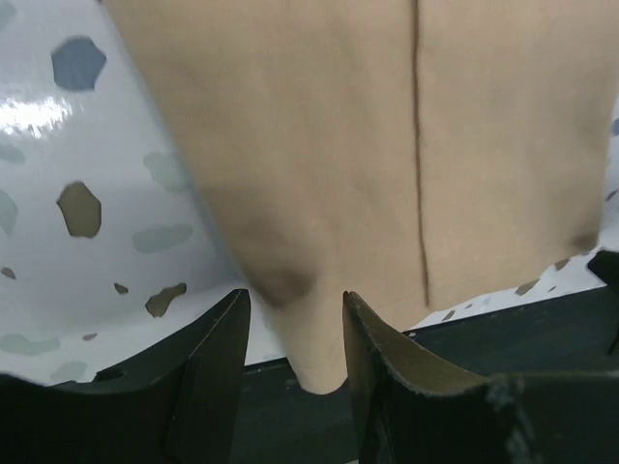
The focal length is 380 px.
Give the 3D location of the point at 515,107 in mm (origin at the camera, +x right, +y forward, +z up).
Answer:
(91, 170, 58)

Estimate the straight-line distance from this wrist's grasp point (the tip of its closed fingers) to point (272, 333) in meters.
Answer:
0.044

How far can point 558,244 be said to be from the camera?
0.231 meters

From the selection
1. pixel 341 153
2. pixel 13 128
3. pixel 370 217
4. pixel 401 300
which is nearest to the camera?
pixel 13 128

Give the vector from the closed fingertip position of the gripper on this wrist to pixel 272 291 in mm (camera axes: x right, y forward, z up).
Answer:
(-10, 13, 0)

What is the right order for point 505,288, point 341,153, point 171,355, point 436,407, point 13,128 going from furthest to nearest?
point 505,288 → point 341,153 → point 13,128 → point 171,355 → point 436,407

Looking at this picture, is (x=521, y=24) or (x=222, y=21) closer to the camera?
(x=222, y=21)

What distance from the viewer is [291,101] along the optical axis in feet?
0.428

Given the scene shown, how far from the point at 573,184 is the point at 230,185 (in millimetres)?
193

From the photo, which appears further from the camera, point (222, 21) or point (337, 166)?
point (337, 166)

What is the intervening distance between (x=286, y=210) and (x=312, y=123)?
0.116 feet

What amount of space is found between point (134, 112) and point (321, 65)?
62 millimetres

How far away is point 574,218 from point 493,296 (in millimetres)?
66

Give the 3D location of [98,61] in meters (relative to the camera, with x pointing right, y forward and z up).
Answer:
(-0.061, 0.105, 0.049)

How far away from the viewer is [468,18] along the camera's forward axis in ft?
0.458

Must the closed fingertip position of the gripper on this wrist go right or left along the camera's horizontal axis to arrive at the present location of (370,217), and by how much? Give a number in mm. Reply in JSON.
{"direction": "right", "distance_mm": 33}

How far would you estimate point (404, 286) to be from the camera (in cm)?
19.7

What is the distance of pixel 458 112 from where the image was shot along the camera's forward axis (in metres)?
0.159

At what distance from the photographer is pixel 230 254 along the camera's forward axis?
151 mm

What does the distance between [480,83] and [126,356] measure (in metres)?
0.187

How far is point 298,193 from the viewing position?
0.150 meters

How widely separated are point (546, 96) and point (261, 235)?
14.6 centimetres

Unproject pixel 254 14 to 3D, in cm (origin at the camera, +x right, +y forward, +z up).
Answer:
(-1.8, 11.3, 6.7)

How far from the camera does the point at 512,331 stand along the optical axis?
265 mm

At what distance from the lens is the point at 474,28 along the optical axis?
142mm

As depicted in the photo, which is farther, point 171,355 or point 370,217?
point 370,217

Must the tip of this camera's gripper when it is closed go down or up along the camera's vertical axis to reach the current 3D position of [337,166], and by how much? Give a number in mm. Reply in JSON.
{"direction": "up", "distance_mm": 52}
